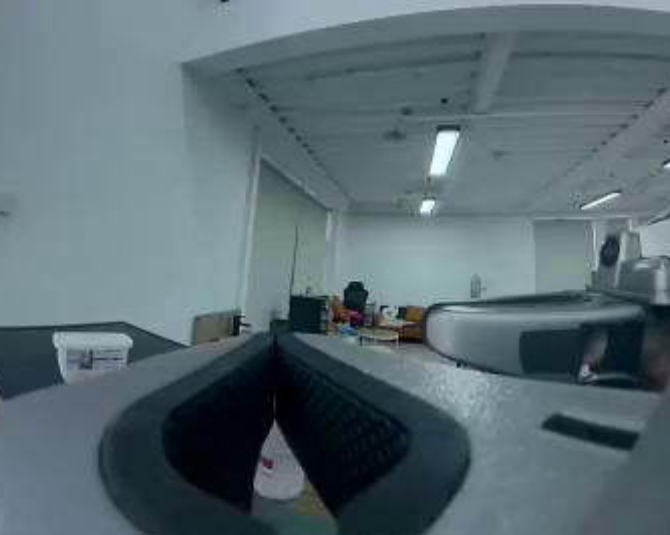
The spot at pixel <510, 131> is at a depth of 2.78 m.
Straight-line distance, the spot at pixel <449, 268> to the spot at pixel <282, 242>: 3.08 m.
Of the spot at pixel <449, 268> and the spot at pixel <469, 159>, the more remote from the camera is the spot at pixel <449, 268>.
The spot at pixel <43, 292> lies at roughly 0.93 m from the camera.
Between the spot at pixel <282, 242> and the spot at pixel <403, 258>, the more distant from the lens is the spot at pixel <403, 258>.
A string stretched from the spot at pixel <1, 127> to the spot at pixel <403, 258> would measure 5.40 m.
The range from the camera to the spot at pixel <1, 127> is 0.61 m.
